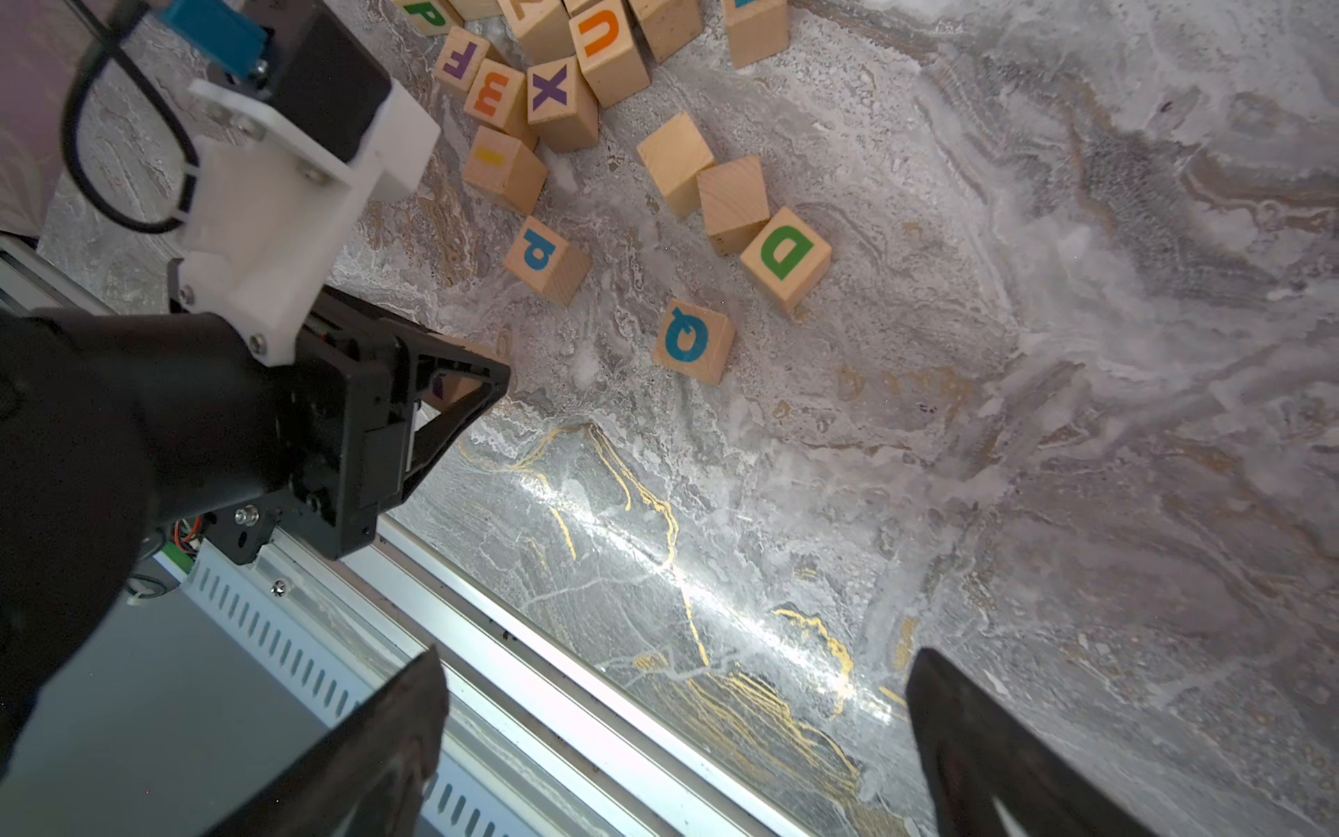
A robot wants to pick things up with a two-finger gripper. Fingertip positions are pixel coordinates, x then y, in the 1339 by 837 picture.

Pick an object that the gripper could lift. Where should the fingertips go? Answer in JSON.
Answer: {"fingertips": [[521, 315], [593, 221]]}

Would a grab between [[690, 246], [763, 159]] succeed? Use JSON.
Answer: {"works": true}

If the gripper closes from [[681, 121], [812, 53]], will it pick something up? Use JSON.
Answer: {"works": false, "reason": "slips"}

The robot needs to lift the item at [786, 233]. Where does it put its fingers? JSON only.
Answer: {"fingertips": [[697, 266], [778, 165]]}

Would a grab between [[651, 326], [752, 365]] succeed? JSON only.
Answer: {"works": true}

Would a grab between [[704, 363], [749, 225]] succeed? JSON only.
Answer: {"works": false, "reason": "finger_hits_object"}

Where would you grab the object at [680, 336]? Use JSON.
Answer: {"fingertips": [[653, 333], [748, 364]]}

